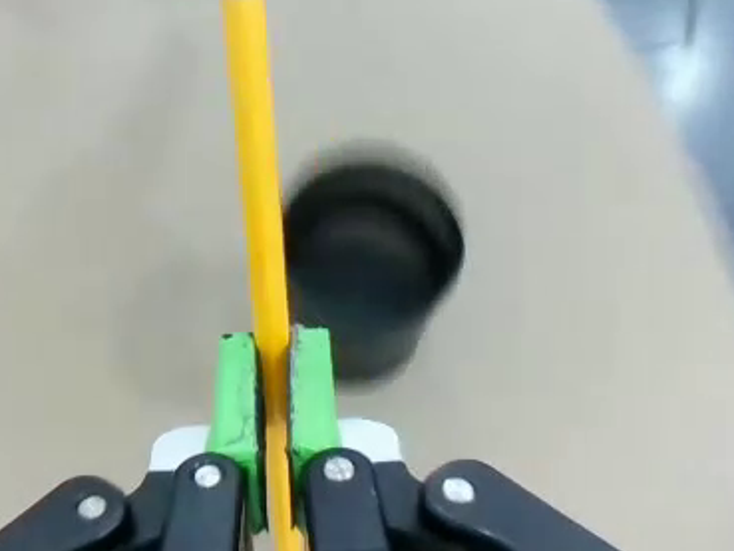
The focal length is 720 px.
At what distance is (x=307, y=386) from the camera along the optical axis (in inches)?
4.90

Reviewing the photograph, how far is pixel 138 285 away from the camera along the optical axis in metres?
0.381

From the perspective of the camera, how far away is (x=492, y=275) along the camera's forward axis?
41.1cm

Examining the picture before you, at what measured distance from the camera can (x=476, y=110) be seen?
1.474 feet

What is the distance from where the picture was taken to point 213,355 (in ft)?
1.225

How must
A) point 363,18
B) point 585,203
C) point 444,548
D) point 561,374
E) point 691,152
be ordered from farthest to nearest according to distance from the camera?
1. point 691,152
2. point 363,18
3. point 585,203
4. point 561,374
5. point 444,548

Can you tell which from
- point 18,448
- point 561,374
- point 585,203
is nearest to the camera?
point 18,448

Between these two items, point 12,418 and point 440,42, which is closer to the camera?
point 12,418

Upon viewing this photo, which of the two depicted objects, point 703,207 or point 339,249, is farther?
point 703,207

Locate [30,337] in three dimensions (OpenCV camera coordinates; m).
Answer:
(-0.182, 0.036, 0.362)

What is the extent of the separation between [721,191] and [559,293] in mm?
1300

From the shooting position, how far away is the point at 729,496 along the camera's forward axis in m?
0.380

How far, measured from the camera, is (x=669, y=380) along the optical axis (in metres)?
0.401

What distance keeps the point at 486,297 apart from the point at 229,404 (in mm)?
300

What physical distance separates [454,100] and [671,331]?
19.8 centimetres

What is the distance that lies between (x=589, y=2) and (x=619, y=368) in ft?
0.894

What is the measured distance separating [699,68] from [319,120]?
1523mm

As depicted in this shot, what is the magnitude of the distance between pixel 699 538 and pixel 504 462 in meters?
0.131

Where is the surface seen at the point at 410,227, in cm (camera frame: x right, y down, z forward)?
(2.2, -2.3, 35.6)

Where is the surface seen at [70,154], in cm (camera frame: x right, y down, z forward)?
(-17.7, -7.2, 40.4)

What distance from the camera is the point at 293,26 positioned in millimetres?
455

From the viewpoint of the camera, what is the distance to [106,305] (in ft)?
1.229

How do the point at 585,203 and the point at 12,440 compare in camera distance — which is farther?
the point at 585,203
